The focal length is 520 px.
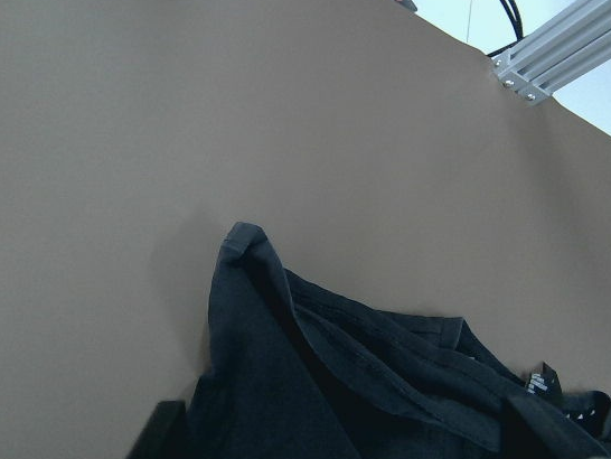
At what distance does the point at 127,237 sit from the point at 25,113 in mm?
104

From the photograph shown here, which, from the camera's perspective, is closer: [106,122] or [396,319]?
[106,122]

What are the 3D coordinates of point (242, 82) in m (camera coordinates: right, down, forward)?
(-0.051, -0.120, 0.418)

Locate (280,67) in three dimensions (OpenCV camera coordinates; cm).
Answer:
(-2.2, -13.8, 43.9)

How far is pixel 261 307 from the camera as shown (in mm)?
360

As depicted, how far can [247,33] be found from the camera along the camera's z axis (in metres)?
0.434

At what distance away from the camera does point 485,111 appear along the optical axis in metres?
0.546

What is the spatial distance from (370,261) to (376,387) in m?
0.100

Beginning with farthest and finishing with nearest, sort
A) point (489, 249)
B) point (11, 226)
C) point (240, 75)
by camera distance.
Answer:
1. point (489, 249)
2. point (240, 75)
3. point (11, 226)

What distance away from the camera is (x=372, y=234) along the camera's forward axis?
433 millimetres

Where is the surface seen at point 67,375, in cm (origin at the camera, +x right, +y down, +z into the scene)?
(-14.0, 8.6, 30.8)

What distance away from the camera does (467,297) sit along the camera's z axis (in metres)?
0.460

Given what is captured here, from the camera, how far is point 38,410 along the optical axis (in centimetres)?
29.6

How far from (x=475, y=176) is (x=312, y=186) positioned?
0.187m

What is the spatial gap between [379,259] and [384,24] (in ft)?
0.808

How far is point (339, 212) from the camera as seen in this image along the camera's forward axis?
425 mm

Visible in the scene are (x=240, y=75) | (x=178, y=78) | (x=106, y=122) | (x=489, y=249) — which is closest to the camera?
(x=106, y=122)

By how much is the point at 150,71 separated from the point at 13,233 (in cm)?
15.2

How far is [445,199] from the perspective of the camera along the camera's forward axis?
1.586 ft

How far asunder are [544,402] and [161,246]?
0.352 m

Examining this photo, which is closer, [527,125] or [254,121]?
[254,121]

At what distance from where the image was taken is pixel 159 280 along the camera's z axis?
34.6cm

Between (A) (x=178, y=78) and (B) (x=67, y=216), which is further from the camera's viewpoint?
(A) (x=178, y=78)
